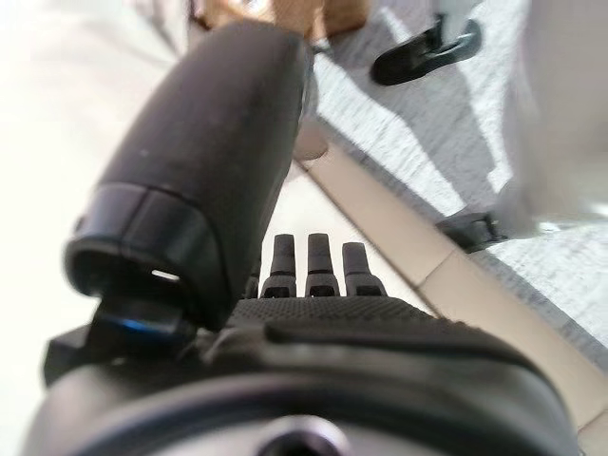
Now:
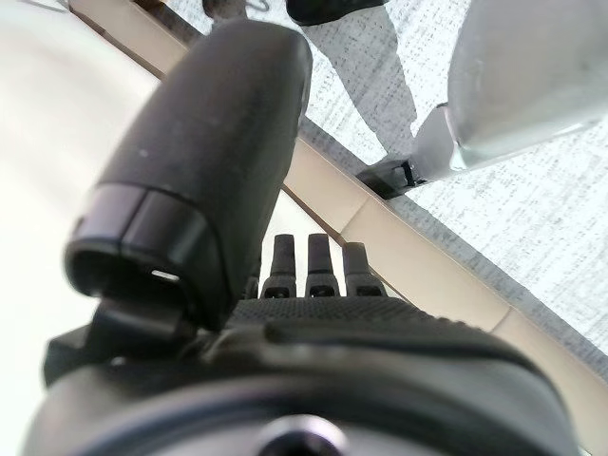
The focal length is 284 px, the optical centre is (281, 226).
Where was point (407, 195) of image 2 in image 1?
[488, 249]
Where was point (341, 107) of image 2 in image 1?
[417, 155]
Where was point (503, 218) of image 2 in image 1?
[601, 284]
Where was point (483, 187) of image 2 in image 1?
[578, 247]
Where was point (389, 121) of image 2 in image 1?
[469, 171]
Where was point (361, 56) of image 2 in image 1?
[442, 107]
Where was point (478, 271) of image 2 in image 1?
[570, 341]
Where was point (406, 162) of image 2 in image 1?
[487, 216]
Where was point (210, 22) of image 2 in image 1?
hidden
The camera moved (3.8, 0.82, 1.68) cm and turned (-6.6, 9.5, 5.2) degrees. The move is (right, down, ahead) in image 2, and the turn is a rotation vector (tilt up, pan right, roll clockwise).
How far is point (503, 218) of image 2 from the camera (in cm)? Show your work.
Same point in image 1: (601, 284)
Lens distortion: small
With the camera's turn undone = (601, 284) rotated by (6.6, -9.5, -5.2) degrees = (510, 222)
Disparity in x = 510 - 503 = 7 px, too small to triangulate
Depth ≈ 53.2 cm
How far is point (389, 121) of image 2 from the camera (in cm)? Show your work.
Same point in image 1: (469, 171)
Lens distortion: small
With the camera's turn undone = (469, 171) rotated by (6.6, -9.5, -5.2) degrees = (405, 129)
Disparity in x = 405 - 389 = 16 px
Pixels from centre = 405 - 281 = 124 px
Depth = (focal length · move right - pixels from centre · move ahead) / disparity = (284 · 3.8 - 124 · 1.68) / 16 = (1079.2 - 208.32) / 16 = 870.88 / 16 = 54.4 cm
